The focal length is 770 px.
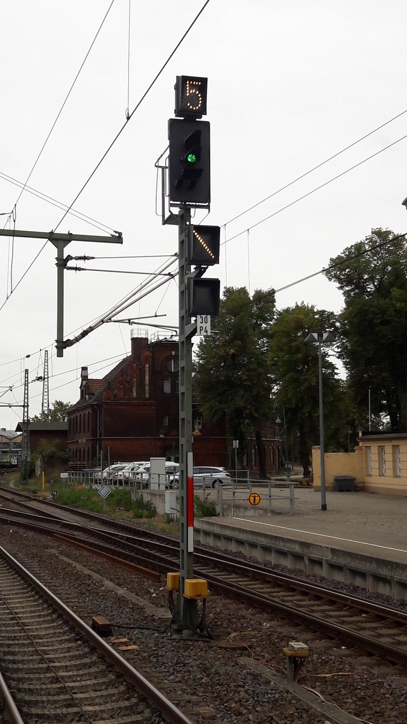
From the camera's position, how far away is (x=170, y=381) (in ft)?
224

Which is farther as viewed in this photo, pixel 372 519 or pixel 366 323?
pixel 366 323

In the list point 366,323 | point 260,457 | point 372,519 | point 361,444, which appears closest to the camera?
point 372,519

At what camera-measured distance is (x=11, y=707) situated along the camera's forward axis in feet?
21.5

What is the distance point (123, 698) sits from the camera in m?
7.16

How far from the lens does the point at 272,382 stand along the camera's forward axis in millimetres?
58500

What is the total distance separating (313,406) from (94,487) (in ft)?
58.0

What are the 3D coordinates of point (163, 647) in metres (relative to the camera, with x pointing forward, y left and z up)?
(9.09, 0.47, -3.38)

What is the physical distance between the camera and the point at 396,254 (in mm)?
45906

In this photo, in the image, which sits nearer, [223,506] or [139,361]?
[223,506]

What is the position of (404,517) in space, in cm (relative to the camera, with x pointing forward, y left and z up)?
(2311, -605, -468)

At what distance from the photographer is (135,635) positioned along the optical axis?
9.73m

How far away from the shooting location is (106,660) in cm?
827

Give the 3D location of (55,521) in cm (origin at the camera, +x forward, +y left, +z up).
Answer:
(2691, 518, -560)

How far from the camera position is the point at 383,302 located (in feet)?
146

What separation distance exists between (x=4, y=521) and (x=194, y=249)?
2154cm

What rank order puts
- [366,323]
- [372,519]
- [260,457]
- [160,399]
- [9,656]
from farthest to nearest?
[160,399] > [260,457] > [366,323] > [372,519] > [9,656]

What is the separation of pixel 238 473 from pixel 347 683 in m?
49.8

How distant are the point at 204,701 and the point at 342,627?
10.7 ft

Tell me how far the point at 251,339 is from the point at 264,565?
41.3m

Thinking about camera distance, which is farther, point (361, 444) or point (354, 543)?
point (361, 444)

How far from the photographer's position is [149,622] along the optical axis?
1055 cm

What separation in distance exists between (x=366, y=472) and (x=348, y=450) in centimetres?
4160
